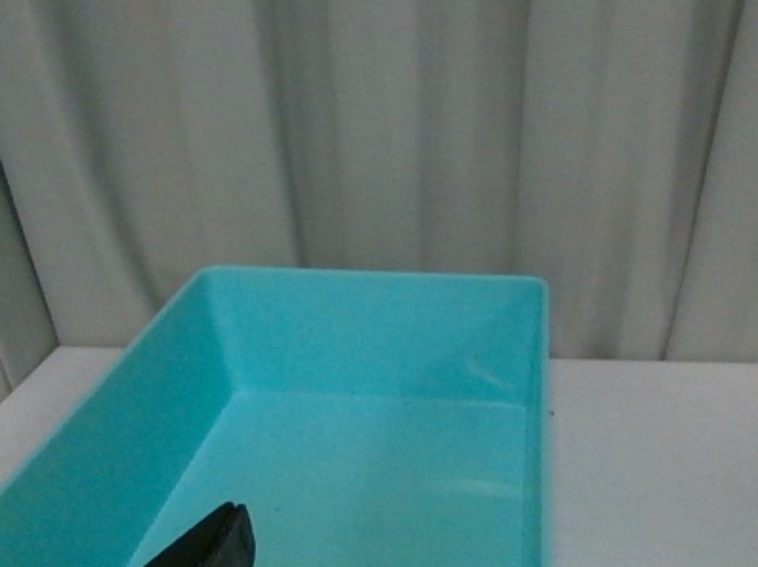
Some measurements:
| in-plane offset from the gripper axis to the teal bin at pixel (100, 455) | Left by 20.6 centimeters; down by 17.7 centimeters. |
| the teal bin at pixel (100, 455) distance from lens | 39.6 centimeters. |
